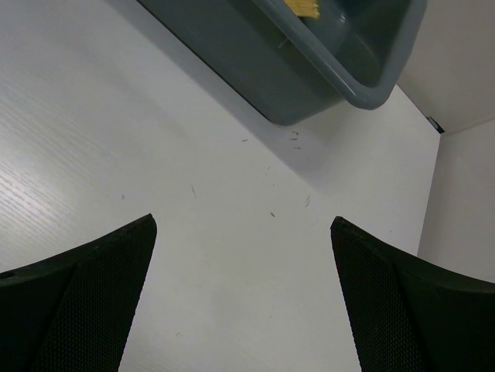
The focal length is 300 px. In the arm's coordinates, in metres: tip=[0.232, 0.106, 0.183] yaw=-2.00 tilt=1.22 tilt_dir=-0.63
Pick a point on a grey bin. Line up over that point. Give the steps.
Grey bin: at (291, 65)
Going straight down, the gripper lands at: (162, 249)
Error right in the image ≈ 0.086 m
Error up in the image ≈ 0.177 m
Image right, in the arm's axes = (cos(yaw), sin(yaw)) = (cos(-2.00), sin(-2.00)) = (-0.416, -0.909)
Image up, in the arm's axes = (-sin(yaw), cos(yaw)) = (0.909, -0.416)
Move = error right · image right + error up · image up = 0.086 · (-0.416, -0.909) + 0.177 · (0.909, -0.416) = (0.125, -0.152) m
Target = tip + move = (0.232, 0.106) + (0.125, -0.152) = (0.357, -0.046) m
Distance to move = √(0.125² + (-0.152)²) = 0.197 m
Already lined up (within 0.02 m)? 0.197 ≥ 0.02, so no
